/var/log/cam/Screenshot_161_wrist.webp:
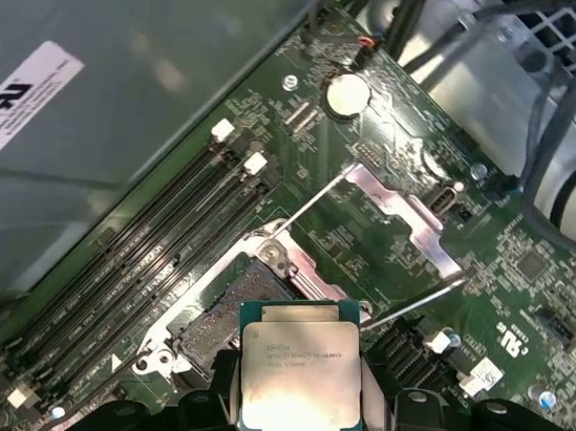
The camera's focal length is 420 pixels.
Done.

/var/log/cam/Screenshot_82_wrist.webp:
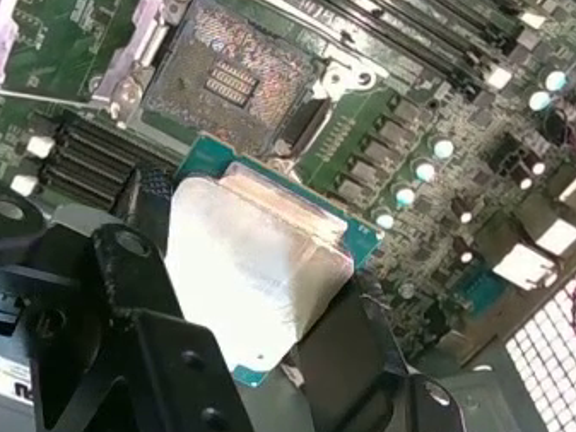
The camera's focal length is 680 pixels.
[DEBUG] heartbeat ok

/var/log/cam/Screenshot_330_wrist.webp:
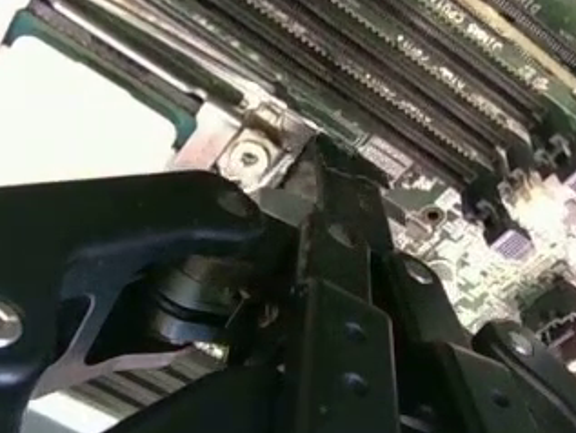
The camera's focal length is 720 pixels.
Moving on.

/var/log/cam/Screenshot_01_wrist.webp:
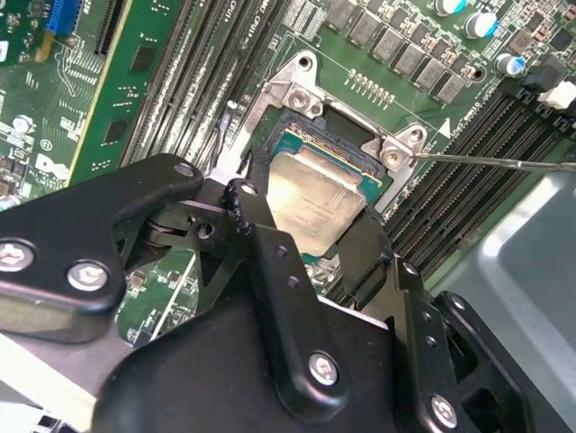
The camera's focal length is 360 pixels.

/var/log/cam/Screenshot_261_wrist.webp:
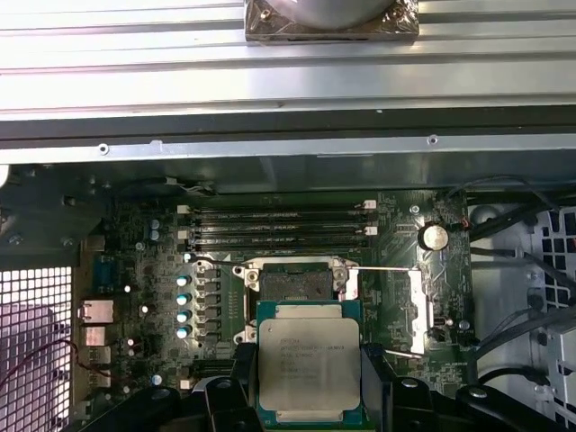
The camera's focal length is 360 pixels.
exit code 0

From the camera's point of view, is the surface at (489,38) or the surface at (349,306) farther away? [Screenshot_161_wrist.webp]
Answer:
The surface at (489,38)
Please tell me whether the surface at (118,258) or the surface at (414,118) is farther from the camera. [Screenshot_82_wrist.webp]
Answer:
The surface at (414,118)
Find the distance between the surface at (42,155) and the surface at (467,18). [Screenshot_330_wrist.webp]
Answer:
Approximately 0.096m
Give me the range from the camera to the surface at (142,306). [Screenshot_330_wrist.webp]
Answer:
Approximately 0.106m
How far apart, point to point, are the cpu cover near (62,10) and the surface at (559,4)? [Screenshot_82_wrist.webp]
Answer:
Approximately 0.192m
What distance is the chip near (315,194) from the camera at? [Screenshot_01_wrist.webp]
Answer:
Approximately 0.142m
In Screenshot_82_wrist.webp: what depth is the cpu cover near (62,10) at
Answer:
Approximately 0.267m
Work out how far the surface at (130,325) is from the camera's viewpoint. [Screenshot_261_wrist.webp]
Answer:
Approximately 0.290m
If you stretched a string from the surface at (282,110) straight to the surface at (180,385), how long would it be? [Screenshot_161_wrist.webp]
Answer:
Approximately 0.140m
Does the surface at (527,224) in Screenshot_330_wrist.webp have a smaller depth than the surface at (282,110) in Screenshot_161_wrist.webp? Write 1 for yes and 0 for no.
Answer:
1
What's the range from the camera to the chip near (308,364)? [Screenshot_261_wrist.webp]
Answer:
Approximately 0.151m
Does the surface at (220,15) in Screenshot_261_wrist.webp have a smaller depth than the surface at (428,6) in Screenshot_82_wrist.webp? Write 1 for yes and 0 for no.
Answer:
0
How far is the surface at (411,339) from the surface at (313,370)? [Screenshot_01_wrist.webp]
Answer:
Approximately 0.032m
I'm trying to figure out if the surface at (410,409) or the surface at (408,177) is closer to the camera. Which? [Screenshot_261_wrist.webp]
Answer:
The surface at (410,409)
